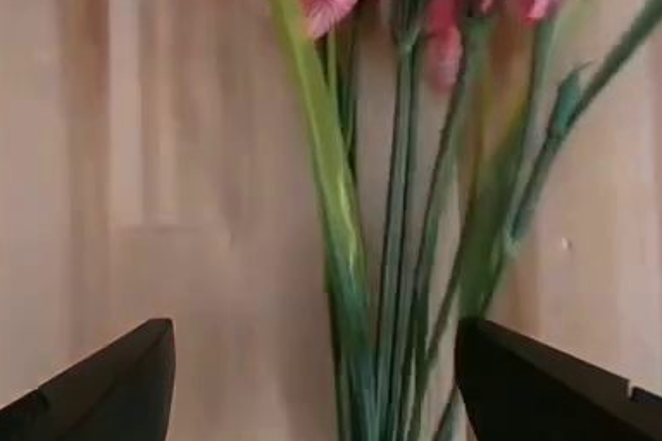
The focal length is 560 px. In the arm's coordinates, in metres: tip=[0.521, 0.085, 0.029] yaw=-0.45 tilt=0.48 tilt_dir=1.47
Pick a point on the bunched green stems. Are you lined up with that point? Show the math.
Bunched green stems: at (399, 279)
Spot straight below the gripper: (331, 332)
Error right in the picture ≈ 0.015 m
Error up in the picture ≈ 0.012 m
Picture right, in the arm's axes = (cos(yaw), sin(yaw)) = (cos(-0.45), sin(-0.45)) = (0.900, -0.435)
Picture up, in the arm's axes = (-sin(yaw), cos(yaw)) = (0.435, 0.900)
Move = error right × picture right + error up × picture up = 0.015 × (0.900, -0.435) + 0.012 × (0.435, 0.900) = (0.019, 0.004) m
Target = tip + move = (0.521, 0.085) + (0.019, 0.004) = (0.540, 0.089) m
Length of the move = √(0.019² + 0.004²) = 0.019 m
Lined up (within 0.02 m)? 0.019 < 0.02, so yes
